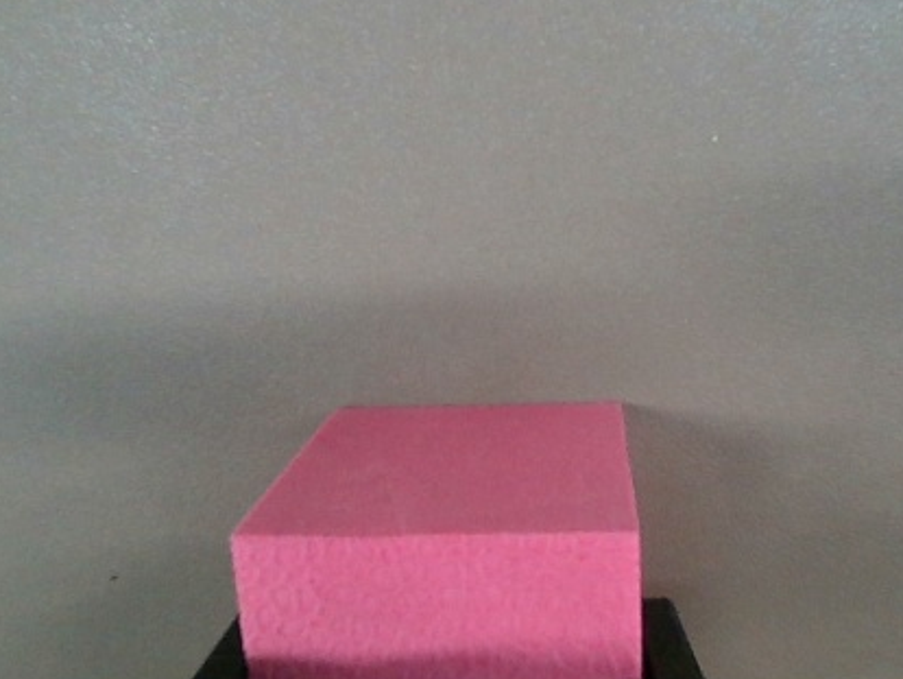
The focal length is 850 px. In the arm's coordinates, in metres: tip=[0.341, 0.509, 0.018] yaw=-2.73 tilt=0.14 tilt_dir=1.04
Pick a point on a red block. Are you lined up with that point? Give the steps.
Red block: at (441, 658)
Spot straight below the gripper: (460, 629)
Error right in the picture ≈ 0.004 m
Error up in the picture ≈ 0.017 m (as if seen from straight overhead; perspective puts the point's pixel below the landing spot)
Picture right, in the arm's axes = (cos(yaw), sin(yaw)) = (cos(-2.73), sin(-2.73)) = (-0.916, -0.400)
Picture up, in the arm's axes = (-sin(yaw), cos(yaw)) = (0.400, -0.916)
Move = error right × picture right + error up × picture up = 0.004 × (-0.916, -0.400) + 0.017 × (0.400, -0.916) = (0.003, -0.017) m
Goal = tip + move = (0.341, 0.509) + (0.003, -0.017) = (0.344, 0.492) m
Distance to move = √(0.003² + (-0.017)²) = 0.017 m
Lined up (within 0.02 m)? 0.017 < 0.02, so yes
